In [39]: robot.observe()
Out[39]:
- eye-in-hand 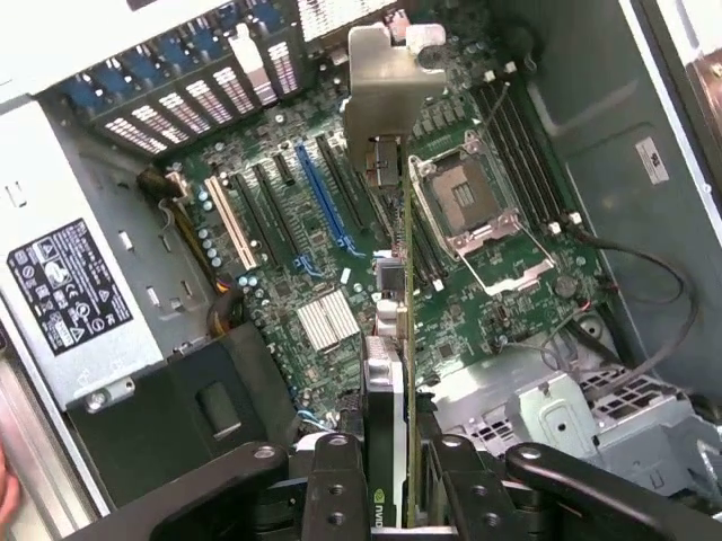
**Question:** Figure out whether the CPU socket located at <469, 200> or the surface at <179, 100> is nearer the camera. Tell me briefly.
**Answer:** The surface at <179, 100> is in front.

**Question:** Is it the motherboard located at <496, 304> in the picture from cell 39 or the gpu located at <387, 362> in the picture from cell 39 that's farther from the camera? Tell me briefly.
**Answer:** The motherboard is more distant.

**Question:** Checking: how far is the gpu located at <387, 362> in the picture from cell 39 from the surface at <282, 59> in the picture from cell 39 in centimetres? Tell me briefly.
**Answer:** 27 centimetres

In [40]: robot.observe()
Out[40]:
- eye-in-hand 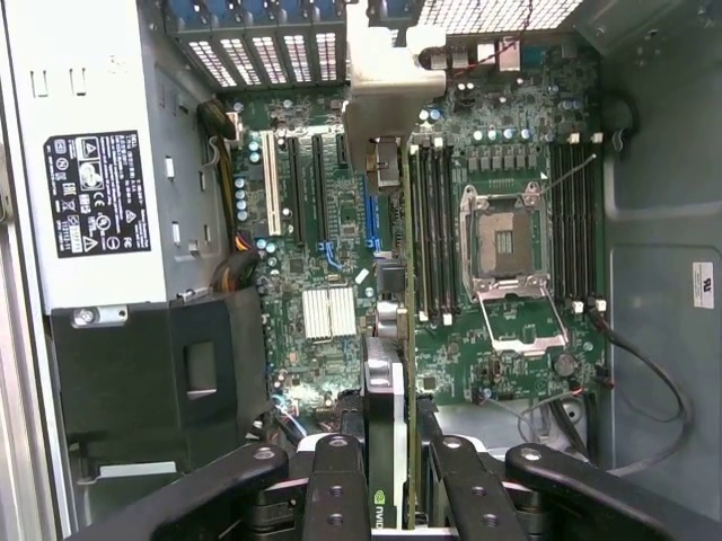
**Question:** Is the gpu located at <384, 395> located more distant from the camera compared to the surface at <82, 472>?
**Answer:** No

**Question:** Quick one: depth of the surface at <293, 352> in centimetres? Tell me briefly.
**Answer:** It's about 39 centimetres away.

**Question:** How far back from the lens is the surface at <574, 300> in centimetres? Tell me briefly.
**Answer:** Its depth is about 39 centimetres.

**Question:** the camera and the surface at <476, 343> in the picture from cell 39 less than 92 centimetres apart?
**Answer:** Yes

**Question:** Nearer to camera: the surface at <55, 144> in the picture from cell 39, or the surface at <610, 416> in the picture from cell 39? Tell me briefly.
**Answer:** The surface at <55, 144> in the picture from cell 39 is closer to the camera.

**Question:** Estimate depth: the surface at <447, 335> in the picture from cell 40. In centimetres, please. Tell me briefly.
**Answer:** Close to 40 centimetres.

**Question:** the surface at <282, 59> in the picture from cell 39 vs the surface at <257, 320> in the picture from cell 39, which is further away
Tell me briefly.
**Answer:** Probably the surface at <257, 320> in the picture from cell 39.

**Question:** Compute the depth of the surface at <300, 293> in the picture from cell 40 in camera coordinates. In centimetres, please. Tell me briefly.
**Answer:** Looks like 39 centimetres.

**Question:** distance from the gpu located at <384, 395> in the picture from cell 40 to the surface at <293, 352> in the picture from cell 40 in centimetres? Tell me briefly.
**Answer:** Roughly 28 centimetres in a straight line.

